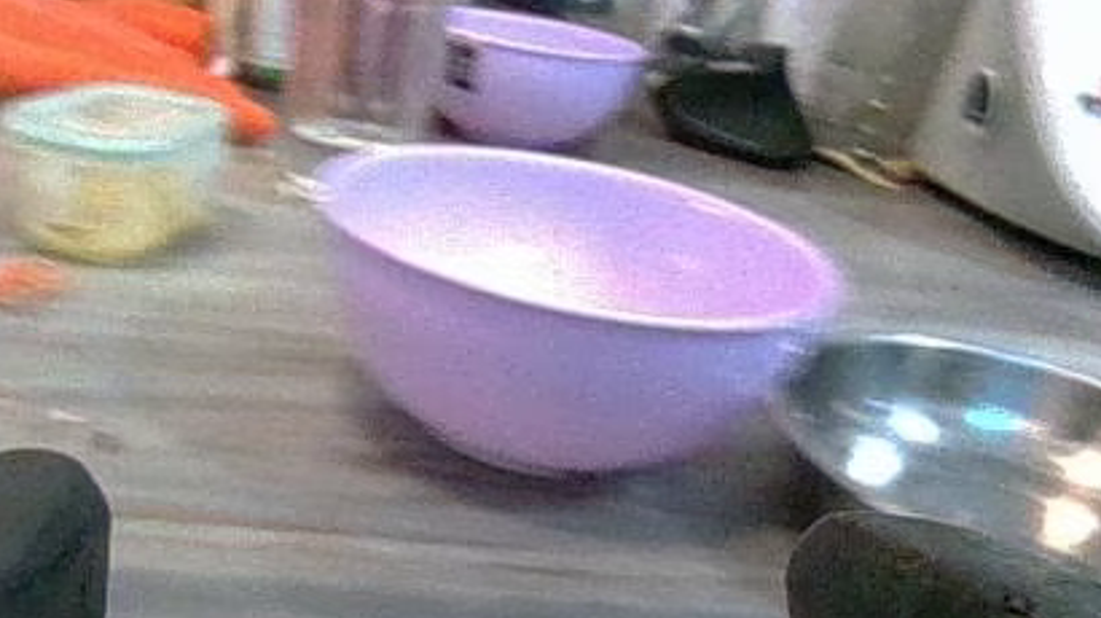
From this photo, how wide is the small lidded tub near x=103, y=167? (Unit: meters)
Looks like 0.078 meters.
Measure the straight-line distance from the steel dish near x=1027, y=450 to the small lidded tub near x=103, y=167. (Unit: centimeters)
Close to 30.8 centimeters.
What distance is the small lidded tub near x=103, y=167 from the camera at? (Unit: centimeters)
36.9 centimeters from the camera.
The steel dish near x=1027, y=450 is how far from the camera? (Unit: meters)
Looks like 0.329 meters.
